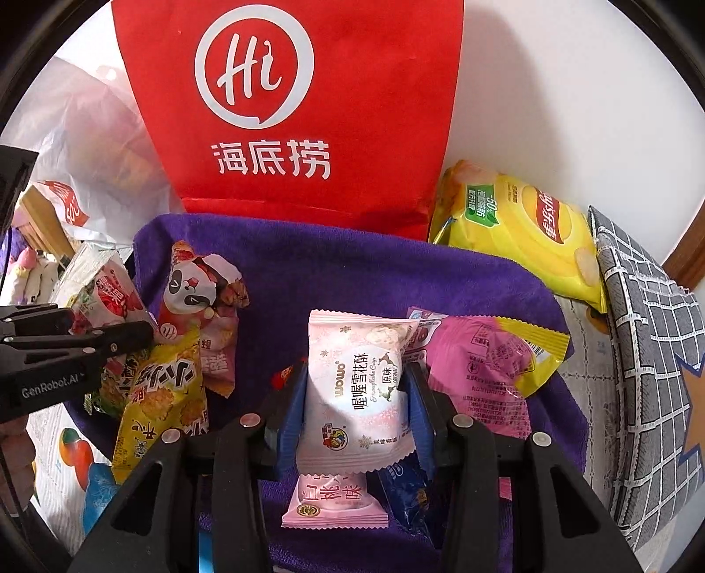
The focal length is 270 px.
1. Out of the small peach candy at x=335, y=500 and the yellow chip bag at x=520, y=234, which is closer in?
The small peach candy.
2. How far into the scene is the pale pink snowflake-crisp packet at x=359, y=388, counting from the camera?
10.1 cm.
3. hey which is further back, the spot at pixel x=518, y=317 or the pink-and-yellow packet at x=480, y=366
The spot at pixel x=518, y=317.
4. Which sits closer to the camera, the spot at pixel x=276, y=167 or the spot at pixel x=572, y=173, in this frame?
The spot at pixel x=276, y=167.
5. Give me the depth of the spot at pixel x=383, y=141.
12.9 cm.
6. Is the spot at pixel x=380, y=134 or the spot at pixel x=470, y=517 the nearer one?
The spot at pixel x=470, y=517.
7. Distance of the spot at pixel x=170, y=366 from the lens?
10.7 cm.
